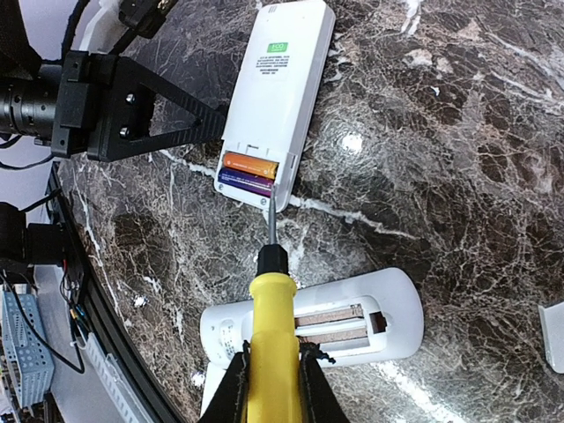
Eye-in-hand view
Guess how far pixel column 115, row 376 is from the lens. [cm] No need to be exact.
29 cm, roughly.
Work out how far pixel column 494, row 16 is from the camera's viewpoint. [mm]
Estimated at 112 mm.
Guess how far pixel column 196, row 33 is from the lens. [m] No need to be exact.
Estimated at 0.25 m.
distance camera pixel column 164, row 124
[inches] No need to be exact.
I'd estimate 10 in.
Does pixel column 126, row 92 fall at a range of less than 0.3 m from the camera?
Yes.
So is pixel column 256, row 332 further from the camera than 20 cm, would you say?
No.
